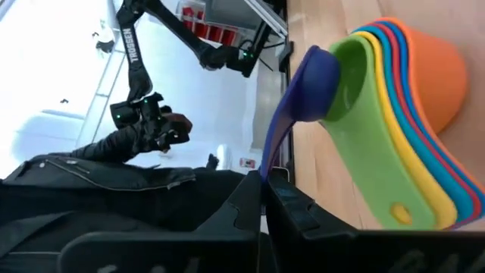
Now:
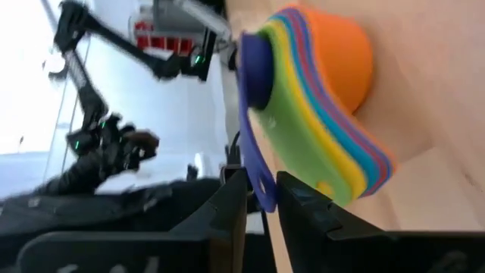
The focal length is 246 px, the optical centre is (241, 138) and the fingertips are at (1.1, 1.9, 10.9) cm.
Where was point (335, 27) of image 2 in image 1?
[430, 48]
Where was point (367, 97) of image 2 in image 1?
[454, 120]
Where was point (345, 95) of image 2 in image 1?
[430, 117]
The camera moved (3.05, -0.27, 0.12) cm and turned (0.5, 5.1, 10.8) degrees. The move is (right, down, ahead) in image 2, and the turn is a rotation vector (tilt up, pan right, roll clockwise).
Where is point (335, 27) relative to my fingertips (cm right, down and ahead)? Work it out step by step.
Match in image 1: (430, 48)
Lens distortion: small
Without the rotation = (430, 48) rotated by (-0.5, -5.1, -10.8) degrees = (379, 26)
Disparity in x = 379 - 335 = 44 px
Pixels from centre = 379 - 241 = 138 px
Depth = (focal length * move right - pixels from centre * move ahead) / disparity = (246 * 3.05 - 138 * 0.12) / 44 = (750.3 - 16.56) / 44 = 733.74 / 44 = 16.7 cm
Right of the camera = (x - centre x) * depth / focal length = (335 - 241) * 16.7 / 246 = 6.4 cm
Down from the camera = (y - centre y) * depth / focal length = (27 - 138) * 16.7 / 246 = -7.5 cm
From the fingertips = (right, down, depth) - fingertips = (6.4, -7.5, 16.7) - (1.1, 1.9, 10.9) = (5.3, -9.4, 5.8) cm
Would the fingertips close on that exact spot? no
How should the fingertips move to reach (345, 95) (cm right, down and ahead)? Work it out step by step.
Match in image 1: (430, 117)
Lens distortion: small
Without the rotation = (430, 117) rotated by (-0.5, -5.1, -10.8) degrees = (391, 89)
Disparity in x = 391 - 345 = 46 px
Pixels from centre = 391 - 241 = 150 px
Depth = (focal length * move right - pixels from centre * move ahead) / disparity = (246 * 3.05 - 150 * 0.12) / 46 = (750.3 - 18) / 46 = 732.3 / 46 = 15.9 cm
Right of the camera = (x - centre x) * depth / focal length = (345 - 241) * 15.9 / 246 = 6.7 cm
Down from the camera = (y - centre y) * depth / focal length = (95 - 138) * 15.9 / 246 = -2.8 cm
From the fingertips = (right, down, depth) - fingertips = (6.7, -2.8, 15.9) - (1.1, 1.9, 10.9) = (5.6, -4.7, 5.0) cm
Would the fingertips close on that exact spot? no
